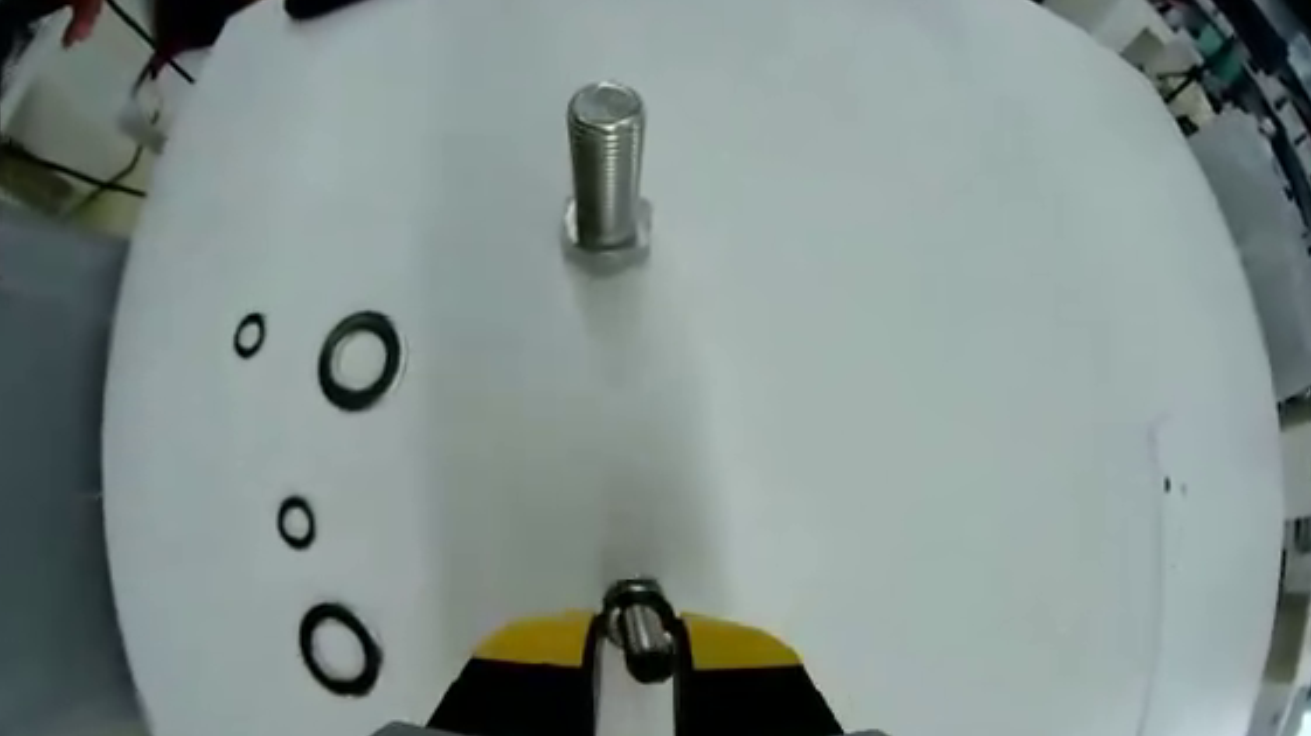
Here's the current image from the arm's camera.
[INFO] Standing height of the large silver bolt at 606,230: 66 mm
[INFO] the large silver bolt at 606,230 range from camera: 146 mm
